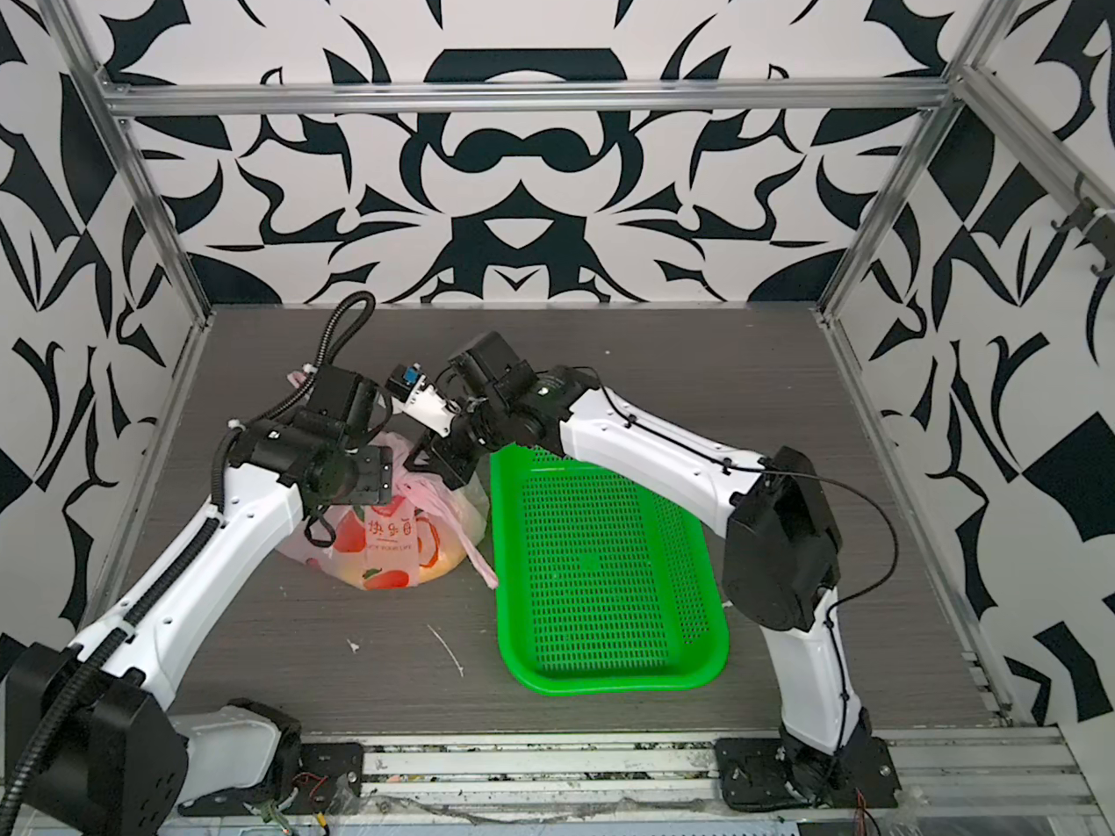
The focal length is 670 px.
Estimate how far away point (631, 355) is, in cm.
120.0
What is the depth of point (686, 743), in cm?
78.8
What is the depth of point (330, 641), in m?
0.86
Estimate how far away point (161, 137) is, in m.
1.03
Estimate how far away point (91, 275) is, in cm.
96.0
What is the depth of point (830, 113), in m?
1.01
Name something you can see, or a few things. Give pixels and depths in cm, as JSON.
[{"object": "aluminium frame", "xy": [1001, 769], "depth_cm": 77.8}]
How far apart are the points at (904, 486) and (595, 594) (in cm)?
55.8
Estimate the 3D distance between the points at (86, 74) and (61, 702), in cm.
86.7
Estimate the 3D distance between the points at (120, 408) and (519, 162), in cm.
73.4
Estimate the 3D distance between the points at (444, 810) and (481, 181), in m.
0.88
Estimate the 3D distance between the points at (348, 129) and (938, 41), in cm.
85.0
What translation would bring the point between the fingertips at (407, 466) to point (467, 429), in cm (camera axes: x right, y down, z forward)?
7.8, -5.4, -9.2
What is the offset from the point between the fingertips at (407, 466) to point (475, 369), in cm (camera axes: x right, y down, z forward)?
8.8, -12.2, -13.6
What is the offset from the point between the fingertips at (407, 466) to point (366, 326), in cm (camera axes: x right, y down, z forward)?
-2.9, -16.8, -12.4
